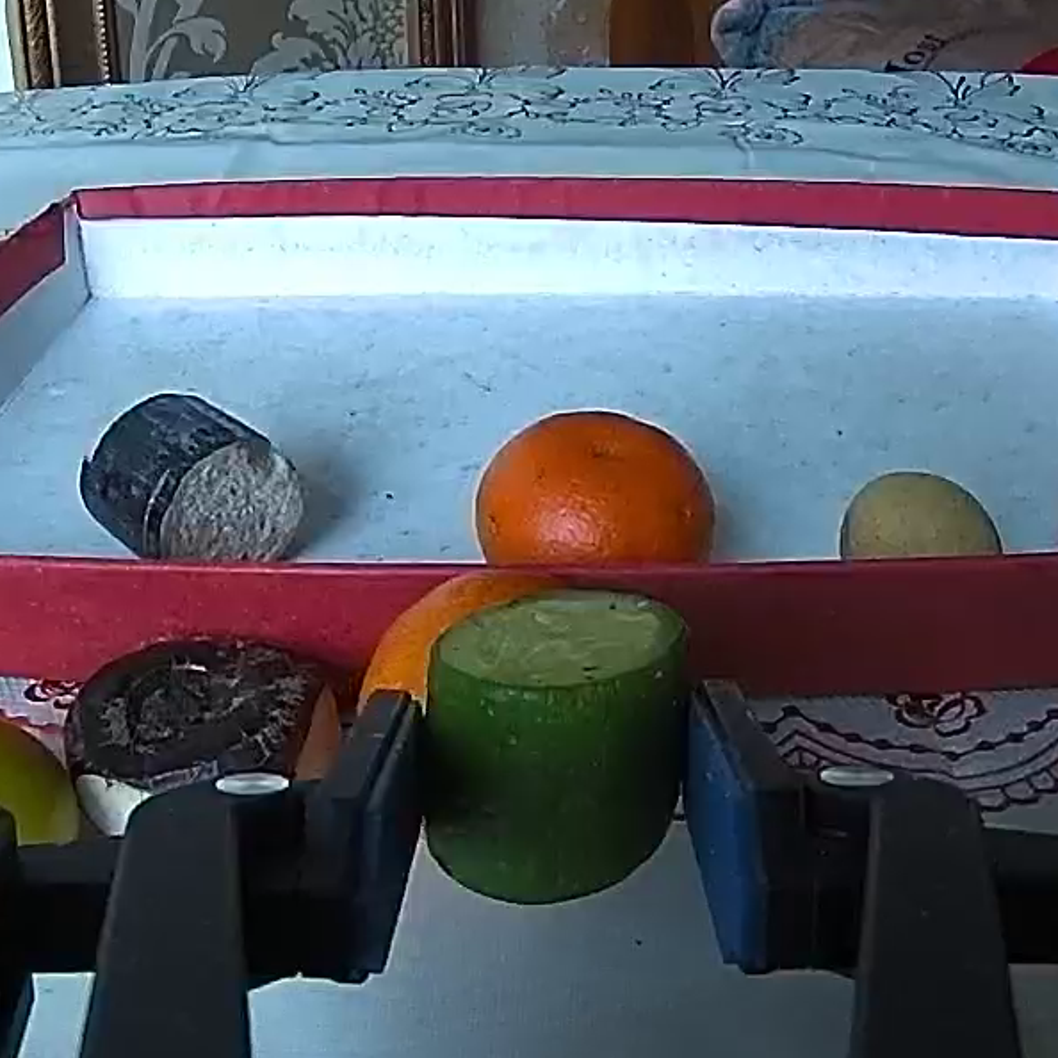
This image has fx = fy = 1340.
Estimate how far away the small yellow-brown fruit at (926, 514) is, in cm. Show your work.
Physical size ≈ 2.7 cm
Opposite edges: (843, 517), (988, 512)
Apparent size = sqrt((988 - 843)^2 + (517 - 512)^2) = 145 px
Depth = focal length * physical size / apparent size = 1340 * 2.7 / 145 = 25.0 cm
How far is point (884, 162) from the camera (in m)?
0.517
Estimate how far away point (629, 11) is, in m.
1.305
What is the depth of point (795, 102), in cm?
62.0
